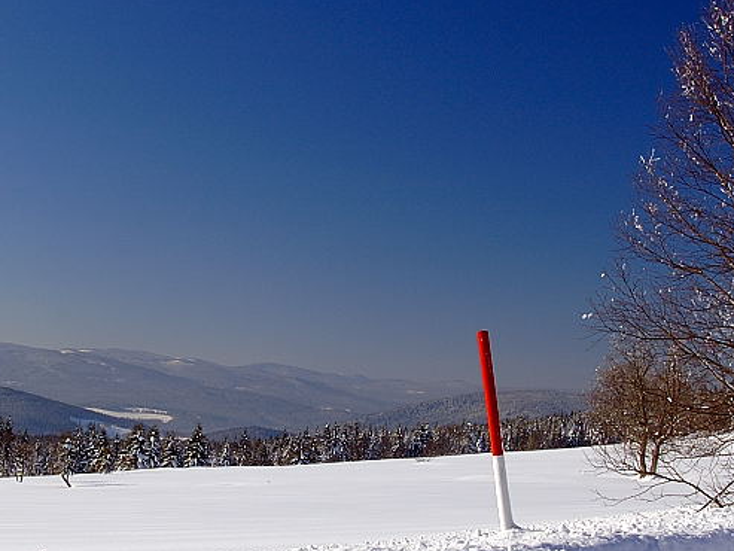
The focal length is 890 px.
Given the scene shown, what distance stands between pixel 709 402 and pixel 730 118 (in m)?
3.53

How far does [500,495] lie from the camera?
664 centimetres

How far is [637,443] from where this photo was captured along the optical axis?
25581mm

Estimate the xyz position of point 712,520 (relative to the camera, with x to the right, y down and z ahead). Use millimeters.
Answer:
(2546, 1833, 6747)

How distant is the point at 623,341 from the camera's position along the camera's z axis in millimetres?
11366

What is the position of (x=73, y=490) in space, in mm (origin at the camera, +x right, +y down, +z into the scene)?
(-10186, 7470, 29552)

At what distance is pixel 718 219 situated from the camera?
11.5 metres

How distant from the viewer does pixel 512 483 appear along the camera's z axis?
27516 millimetres

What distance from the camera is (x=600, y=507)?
17714mm

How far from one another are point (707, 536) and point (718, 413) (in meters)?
5.94

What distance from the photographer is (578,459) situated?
1566 inches

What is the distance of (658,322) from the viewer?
10988 mm

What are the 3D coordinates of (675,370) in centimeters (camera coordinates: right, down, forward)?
(386, 122, 1159)

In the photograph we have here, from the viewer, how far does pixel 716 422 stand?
38.1 ft
